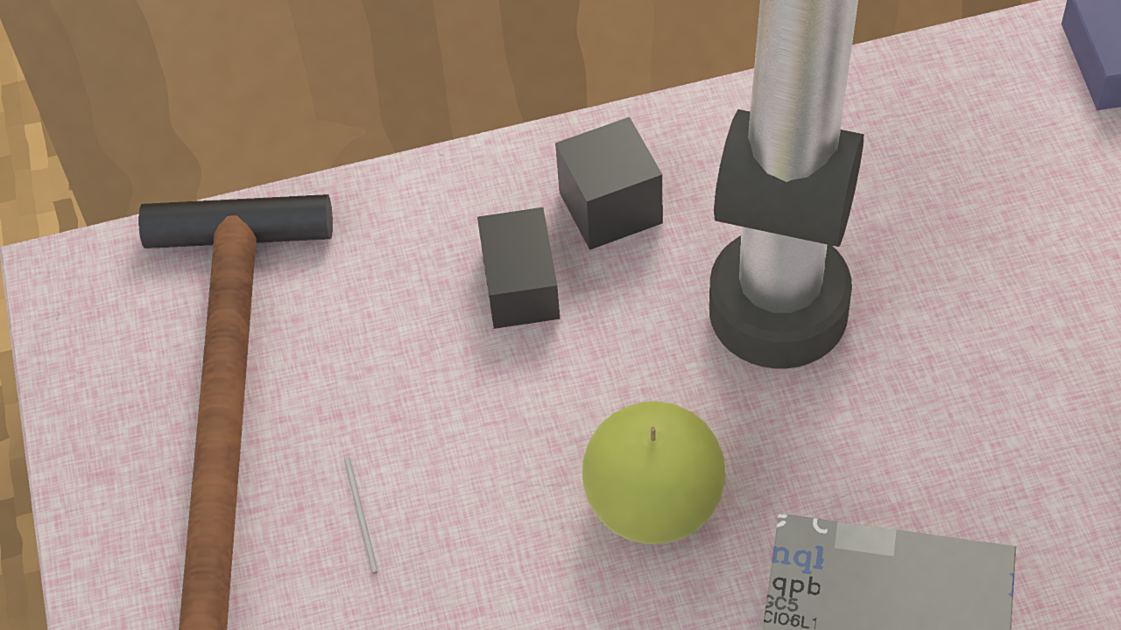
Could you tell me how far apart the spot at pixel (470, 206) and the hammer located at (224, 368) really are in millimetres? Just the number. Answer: 184
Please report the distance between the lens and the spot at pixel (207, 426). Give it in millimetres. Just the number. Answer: 1057
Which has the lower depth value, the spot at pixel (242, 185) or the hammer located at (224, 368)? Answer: hammer located at (224, 368)
